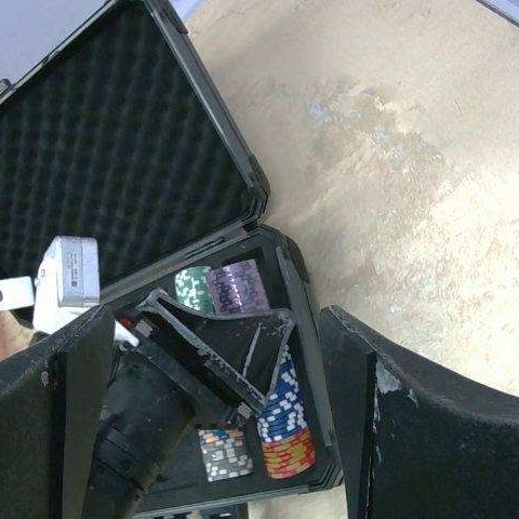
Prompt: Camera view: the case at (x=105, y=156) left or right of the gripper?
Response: left

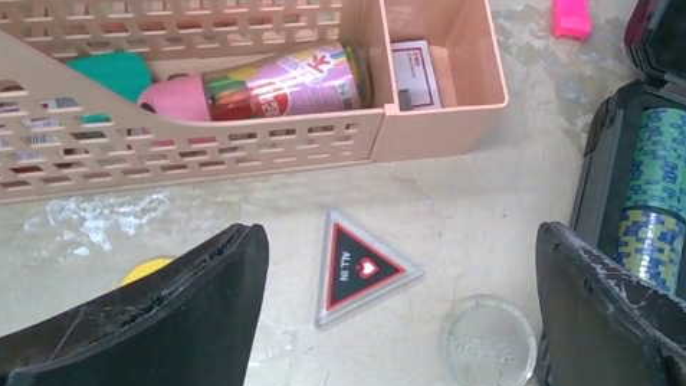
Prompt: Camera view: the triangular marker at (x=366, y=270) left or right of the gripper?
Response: left

